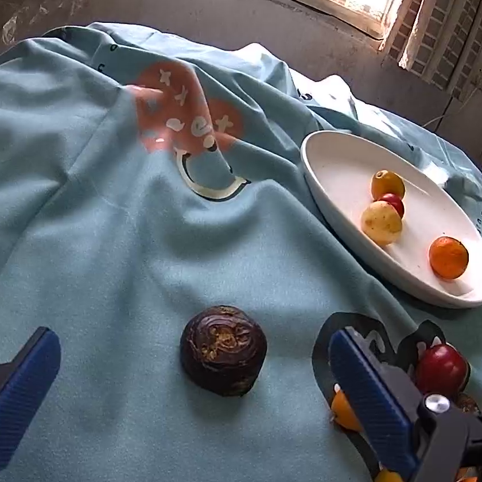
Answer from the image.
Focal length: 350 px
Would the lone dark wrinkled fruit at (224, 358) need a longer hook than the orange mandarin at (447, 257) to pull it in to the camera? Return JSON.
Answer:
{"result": "no"}
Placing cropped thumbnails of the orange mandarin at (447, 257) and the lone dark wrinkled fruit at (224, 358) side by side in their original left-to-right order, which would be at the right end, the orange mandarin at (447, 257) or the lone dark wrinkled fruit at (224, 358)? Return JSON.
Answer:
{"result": "the orange mandarin"}
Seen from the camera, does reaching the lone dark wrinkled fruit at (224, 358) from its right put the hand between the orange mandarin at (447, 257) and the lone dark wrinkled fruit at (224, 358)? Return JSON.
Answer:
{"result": "yes"}
